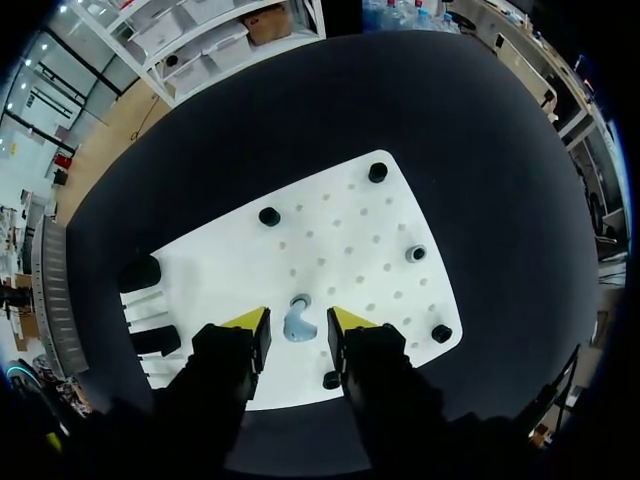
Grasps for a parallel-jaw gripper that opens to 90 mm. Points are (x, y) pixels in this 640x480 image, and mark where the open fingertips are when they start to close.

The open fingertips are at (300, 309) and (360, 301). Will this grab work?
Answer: No

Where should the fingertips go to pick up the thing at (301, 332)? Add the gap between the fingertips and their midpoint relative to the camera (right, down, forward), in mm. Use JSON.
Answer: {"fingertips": [[278, 296], [335, 335]], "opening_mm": 43, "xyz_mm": [0, 51, 124]}

